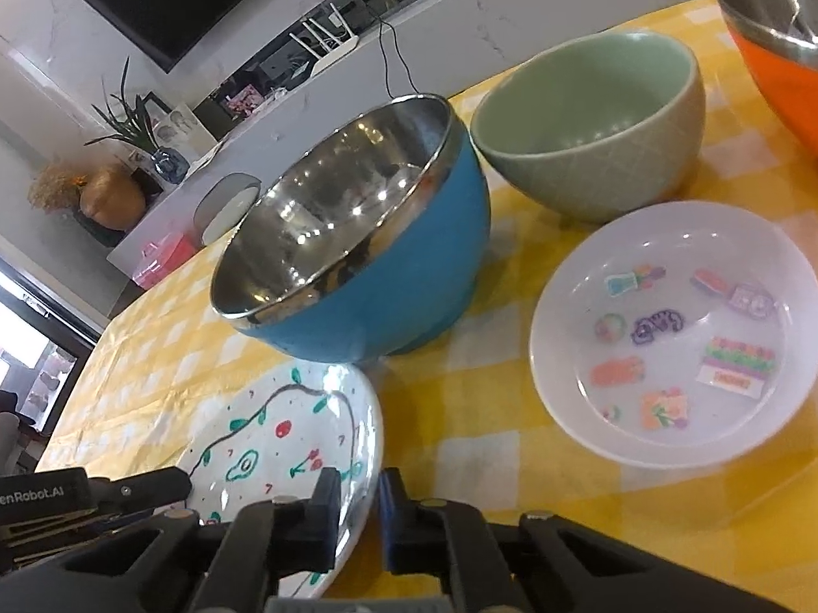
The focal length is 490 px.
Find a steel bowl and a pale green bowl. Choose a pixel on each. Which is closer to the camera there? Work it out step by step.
Steel bowl: pixel (355, 259), depth: about 14.8 cm
Pale green bowl: pixel (546, 124), depth: about 18.8 cm
Comparison: 14.8 < 18.8
Closer to the camera: steel bowl
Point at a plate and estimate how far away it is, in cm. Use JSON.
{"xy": [679, 329], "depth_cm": 12.9}
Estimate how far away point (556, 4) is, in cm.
102.4
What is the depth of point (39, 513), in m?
0.151
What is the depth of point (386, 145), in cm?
20.8
